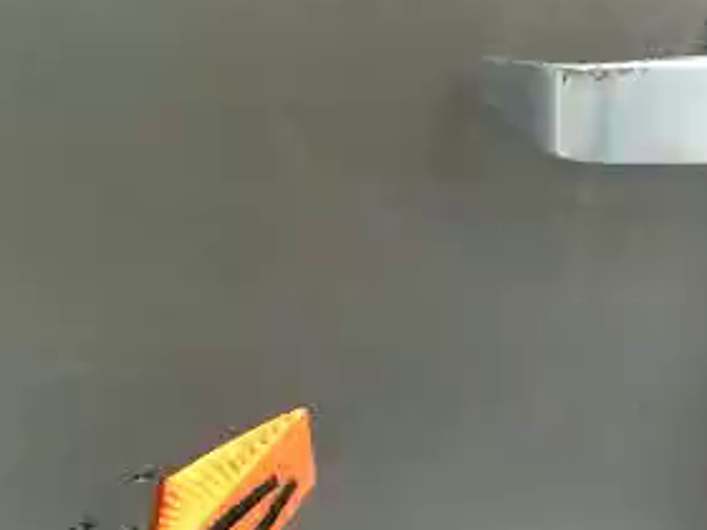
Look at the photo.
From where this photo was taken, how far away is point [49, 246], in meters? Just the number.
0.21
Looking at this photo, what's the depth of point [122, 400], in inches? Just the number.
9
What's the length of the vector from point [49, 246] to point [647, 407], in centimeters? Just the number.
19
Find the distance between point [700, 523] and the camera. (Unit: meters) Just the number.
0.20
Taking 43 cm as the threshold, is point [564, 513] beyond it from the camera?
no
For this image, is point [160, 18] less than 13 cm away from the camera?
no
